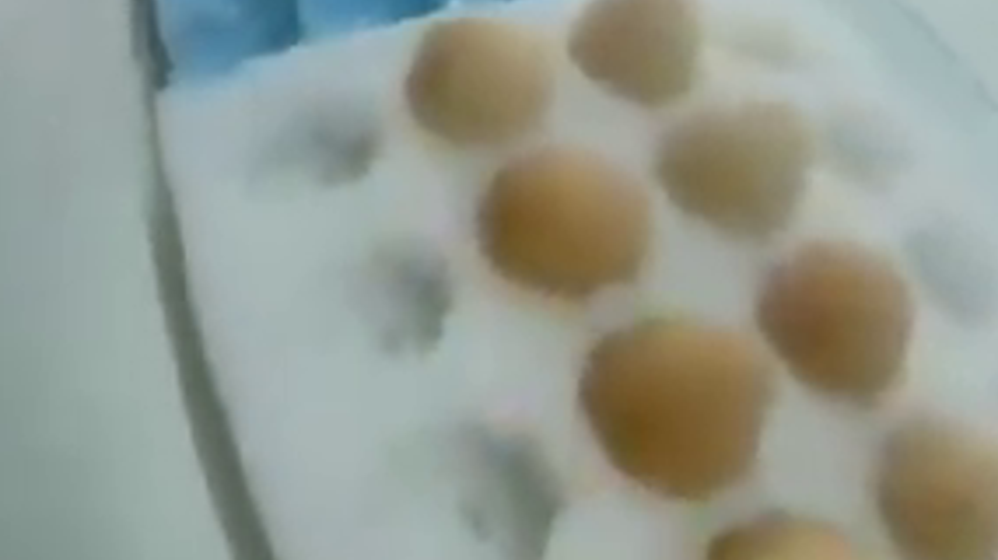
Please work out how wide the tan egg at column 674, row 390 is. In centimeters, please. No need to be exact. ~4 centimeters.
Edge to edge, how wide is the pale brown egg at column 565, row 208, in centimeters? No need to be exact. ~4 centimeters.
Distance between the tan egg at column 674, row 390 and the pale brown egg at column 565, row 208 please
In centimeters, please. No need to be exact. ~5 centimeters.
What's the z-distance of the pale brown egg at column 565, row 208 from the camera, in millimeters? ~167 millimeters.
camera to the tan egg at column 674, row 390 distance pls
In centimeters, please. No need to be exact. ~15 centimeters.
